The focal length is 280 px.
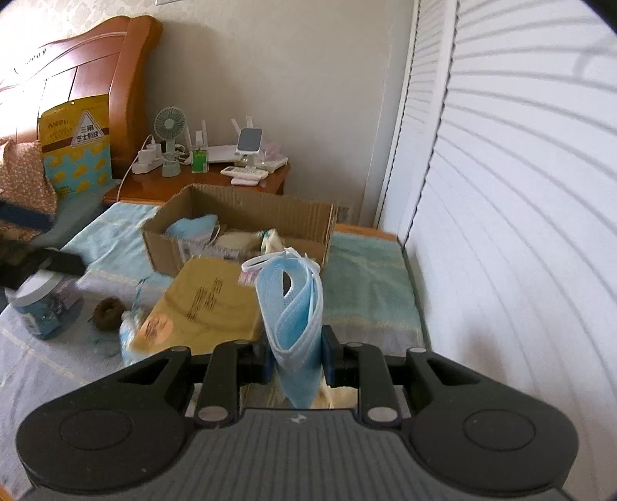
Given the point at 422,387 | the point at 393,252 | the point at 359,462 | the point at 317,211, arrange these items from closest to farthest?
1. the point at 359,462
2. the point at 422,387
3. the point at 317,211
4. the point at 393,252

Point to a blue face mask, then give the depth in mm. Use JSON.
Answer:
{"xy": [193, 227], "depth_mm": 355}

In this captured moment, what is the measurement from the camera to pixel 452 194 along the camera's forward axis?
0.987 ft

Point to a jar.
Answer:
(42, 305)

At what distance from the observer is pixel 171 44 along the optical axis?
2.374 ft

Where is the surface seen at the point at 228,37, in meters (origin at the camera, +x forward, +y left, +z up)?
(0.717, 0.233, 0.762)

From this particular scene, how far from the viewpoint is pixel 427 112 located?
0.506 meters

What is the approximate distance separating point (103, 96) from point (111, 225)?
0.556 meters

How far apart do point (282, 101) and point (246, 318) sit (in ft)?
2.772

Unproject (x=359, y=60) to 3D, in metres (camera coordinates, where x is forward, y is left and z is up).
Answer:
(0.723, -0.192, 0.646)

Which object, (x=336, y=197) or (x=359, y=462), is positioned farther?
(x=336, y=197)

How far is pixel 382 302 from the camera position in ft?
1.105

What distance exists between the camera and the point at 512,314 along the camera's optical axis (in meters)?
0.163

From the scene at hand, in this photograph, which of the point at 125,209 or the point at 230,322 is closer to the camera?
the point at 230,322

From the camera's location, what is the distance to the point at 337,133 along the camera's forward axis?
878mm

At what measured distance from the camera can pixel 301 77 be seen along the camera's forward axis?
78.4 cm

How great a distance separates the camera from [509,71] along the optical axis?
159mm

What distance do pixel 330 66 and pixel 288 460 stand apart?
97.6 centimetres

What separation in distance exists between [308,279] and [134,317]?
0.209 meters
